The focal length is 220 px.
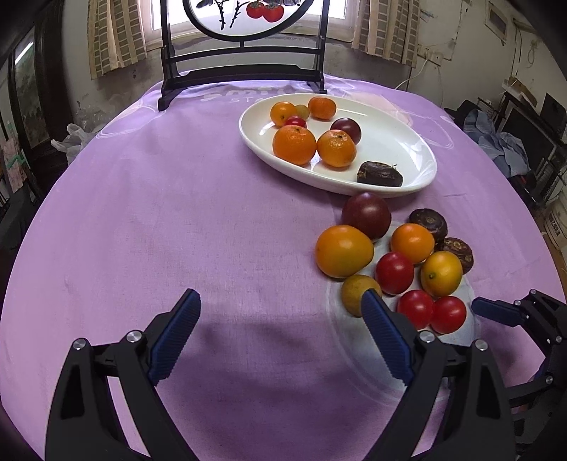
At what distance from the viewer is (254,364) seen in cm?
11.6

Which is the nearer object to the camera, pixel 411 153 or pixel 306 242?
pixel 306 242

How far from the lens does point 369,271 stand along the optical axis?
0.159 meters

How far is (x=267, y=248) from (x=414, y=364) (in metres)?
0.130

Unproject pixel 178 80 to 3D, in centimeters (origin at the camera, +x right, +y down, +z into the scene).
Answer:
(-23.6, -35.3, 37.1)

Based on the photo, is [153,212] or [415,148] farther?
[415,148]

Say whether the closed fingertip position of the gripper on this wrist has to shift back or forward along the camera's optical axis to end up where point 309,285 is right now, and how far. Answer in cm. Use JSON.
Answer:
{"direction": "forward", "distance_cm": 2.1}

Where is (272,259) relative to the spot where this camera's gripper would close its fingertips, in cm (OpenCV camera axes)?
(-0.6, -1.6, 3.2)

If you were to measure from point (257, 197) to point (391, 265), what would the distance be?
0.423 ft

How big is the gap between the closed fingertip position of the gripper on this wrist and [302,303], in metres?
0.024

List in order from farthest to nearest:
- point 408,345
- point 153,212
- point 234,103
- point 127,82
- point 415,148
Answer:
point 127,82 > point 234,103 > point 415,148 > point 153,212 > point 408,345

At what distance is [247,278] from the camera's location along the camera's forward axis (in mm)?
152

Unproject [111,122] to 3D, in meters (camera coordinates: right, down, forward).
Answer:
(-0.350, -0.231, 0.306)

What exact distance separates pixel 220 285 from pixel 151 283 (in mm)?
56

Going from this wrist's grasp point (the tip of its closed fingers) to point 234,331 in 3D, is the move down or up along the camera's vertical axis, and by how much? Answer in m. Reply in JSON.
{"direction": "down", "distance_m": 0.028}

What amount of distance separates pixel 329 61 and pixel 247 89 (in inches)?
29.70

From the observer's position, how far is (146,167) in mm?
221

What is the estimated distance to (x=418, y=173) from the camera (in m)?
0.221

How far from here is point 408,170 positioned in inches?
9.17

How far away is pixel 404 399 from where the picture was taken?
42mm

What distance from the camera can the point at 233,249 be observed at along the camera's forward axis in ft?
0.541

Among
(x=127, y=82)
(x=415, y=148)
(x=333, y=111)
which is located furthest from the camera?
(x=127, y=82)

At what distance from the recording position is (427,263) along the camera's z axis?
0.138 m

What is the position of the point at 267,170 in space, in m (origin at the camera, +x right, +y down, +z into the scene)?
(-0.014, -0.067, 0.223)

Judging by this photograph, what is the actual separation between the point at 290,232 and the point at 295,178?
50mm

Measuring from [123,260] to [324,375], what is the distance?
0.177 meters
